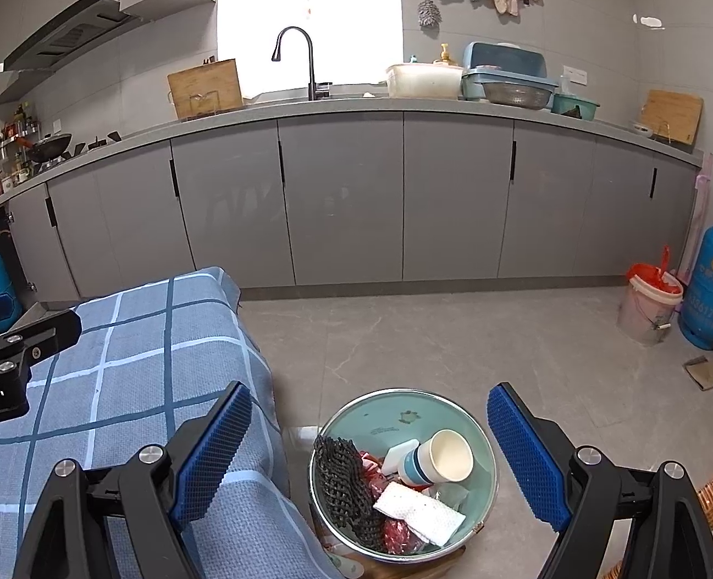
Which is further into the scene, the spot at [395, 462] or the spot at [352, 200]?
The spot at [352, 200].

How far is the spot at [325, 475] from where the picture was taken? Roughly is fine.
0.32m.

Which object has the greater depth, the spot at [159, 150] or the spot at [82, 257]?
The spot at [82, 257].

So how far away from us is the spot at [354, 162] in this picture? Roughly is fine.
1.13m.

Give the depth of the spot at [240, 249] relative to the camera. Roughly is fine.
1.29m.

